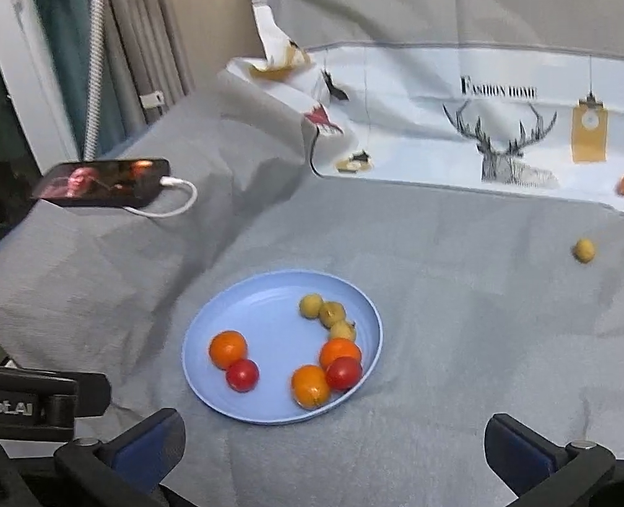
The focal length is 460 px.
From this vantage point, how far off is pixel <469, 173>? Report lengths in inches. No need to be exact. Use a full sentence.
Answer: From where the picture was taken, pixel <469, 173> is about 27in away.
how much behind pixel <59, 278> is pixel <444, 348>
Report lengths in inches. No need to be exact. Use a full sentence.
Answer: The depth of pixel <444, 348> exceeds that of pixel <59, 278> by 3in.
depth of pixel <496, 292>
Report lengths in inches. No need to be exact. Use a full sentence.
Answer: Measured from the camera, pixel <496, 292> is 19in away.
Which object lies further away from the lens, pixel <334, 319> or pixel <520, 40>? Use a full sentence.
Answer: Between pixel <334, 319> and pixel <520, 40>, the one lying at greater depth is pixel <520, 40>.
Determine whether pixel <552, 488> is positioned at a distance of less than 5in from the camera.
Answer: Yes
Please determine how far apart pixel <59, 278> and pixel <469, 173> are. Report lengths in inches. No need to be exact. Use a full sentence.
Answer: The distance separating pixel <59, 278> and pixel <469, 173> is roughly 23in.
